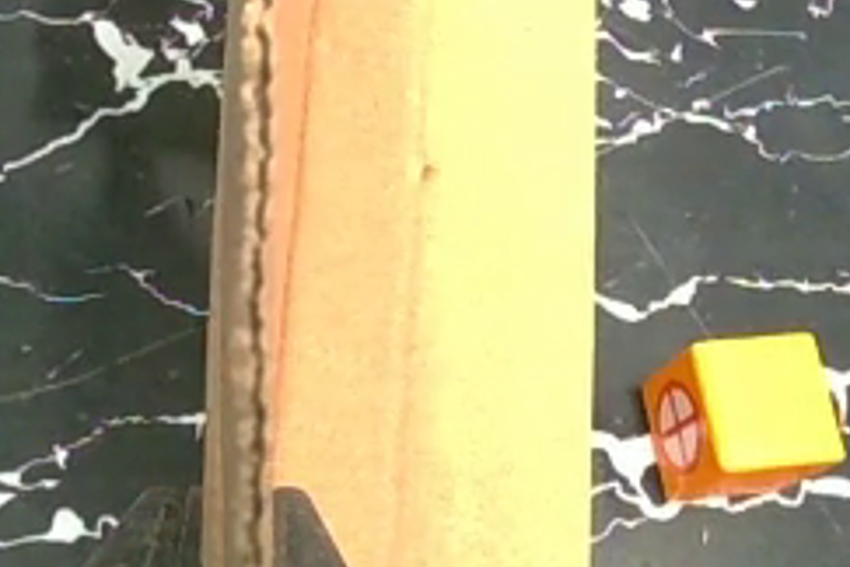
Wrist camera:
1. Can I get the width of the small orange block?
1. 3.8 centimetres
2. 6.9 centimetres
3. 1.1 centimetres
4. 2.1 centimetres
1. 3.8 centimetres
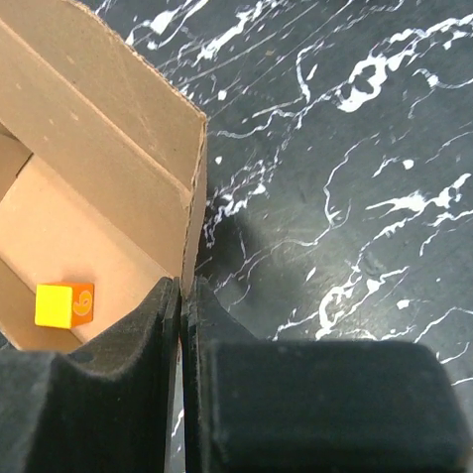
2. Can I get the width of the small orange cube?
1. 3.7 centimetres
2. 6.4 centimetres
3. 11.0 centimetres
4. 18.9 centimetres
1. 3.7 centimetres
